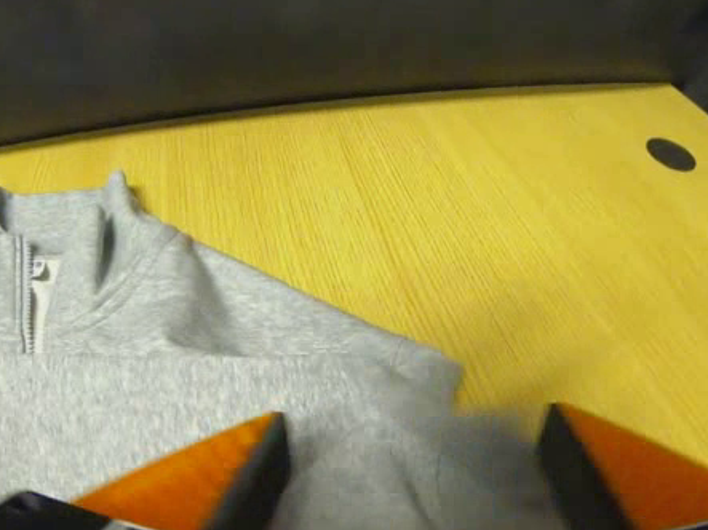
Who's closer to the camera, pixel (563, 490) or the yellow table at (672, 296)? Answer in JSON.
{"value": "pixel (563, 490)"}
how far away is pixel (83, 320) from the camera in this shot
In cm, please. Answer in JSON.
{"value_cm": 24.5}
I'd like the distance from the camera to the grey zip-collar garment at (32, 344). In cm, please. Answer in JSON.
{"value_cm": 24.3}
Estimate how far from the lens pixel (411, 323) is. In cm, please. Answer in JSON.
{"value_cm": 27.3}
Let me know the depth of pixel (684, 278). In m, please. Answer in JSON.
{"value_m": 0.299}
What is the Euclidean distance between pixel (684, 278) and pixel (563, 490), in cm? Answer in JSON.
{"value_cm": 25.6}
